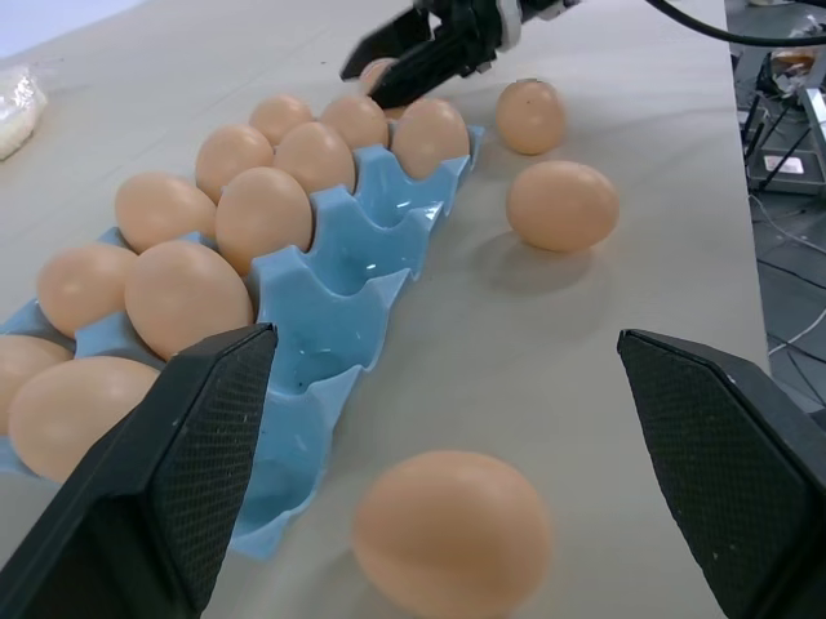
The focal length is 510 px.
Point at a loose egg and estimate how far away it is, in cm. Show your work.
Pixel: (452, 528)
Edge pixels: (352, 534), (550, 534)
Span in the image = 550 - 352 = 198 px
Physical span ≈ 4.7 cm
Distance = focal length · physical span / span in the image = 510 · 4.7 / 198 = 12.1 cm
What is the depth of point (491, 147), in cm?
31.4
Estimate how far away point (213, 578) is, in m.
0.072
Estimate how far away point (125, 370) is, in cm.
15.1
